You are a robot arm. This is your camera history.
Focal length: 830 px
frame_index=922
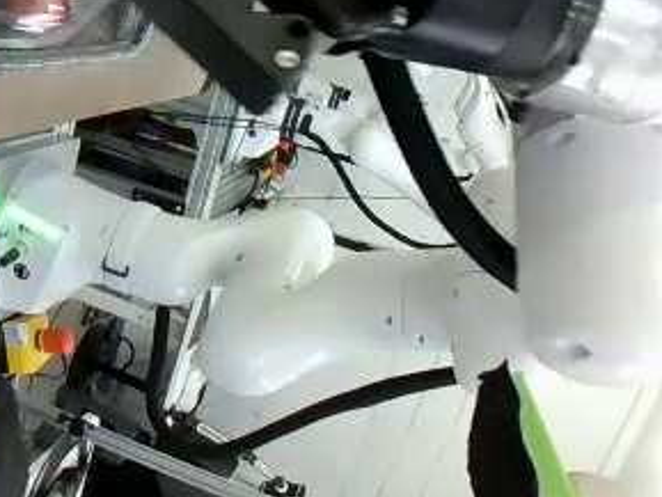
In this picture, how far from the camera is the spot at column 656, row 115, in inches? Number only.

11.1

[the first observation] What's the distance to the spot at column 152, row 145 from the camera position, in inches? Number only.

95.2

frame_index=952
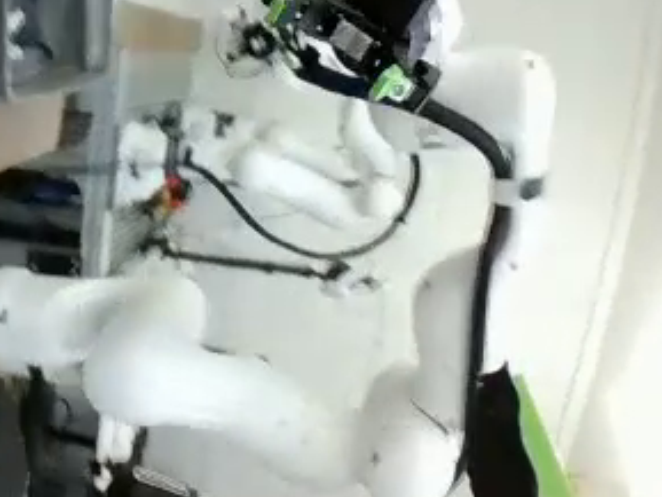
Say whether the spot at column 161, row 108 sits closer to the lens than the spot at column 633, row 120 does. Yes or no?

Yes

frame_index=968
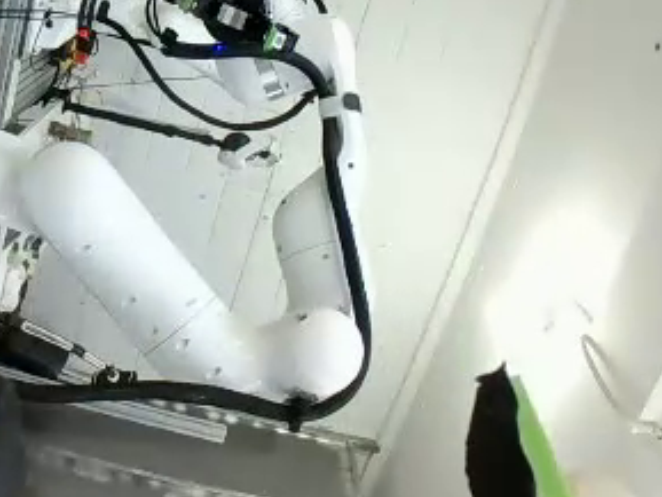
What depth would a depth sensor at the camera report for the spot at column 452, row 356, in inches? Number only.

152.7

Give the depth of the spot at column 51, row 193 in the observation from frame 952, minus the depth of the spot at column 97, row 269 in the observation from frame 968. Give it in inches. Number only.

60.8

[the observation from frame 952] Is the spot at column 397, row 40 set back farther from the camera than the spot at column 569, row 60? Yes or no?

No

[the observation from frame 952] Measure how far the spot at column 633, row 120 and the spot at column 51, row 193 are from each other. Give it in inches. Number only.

97.8

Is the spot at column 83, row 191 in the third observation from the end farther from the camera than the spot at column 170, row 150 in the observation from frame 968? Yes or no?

No

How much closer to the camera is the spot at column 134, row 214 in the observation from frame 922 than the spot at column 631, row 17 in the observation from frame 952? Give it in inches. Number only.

96.2

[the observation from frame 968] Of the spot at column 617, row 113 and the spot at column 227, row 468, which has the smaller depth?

spot at column 617, row 113

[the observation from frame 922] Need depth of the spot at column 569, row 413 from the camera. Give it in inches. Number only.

146.9

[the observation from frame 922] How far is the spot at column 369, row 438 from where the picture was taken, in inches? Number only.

155.0

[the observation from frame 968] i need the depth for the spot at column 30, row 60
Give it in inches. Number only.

76.0

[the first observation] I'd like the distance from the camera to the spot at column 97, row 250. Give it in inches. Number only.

37.3

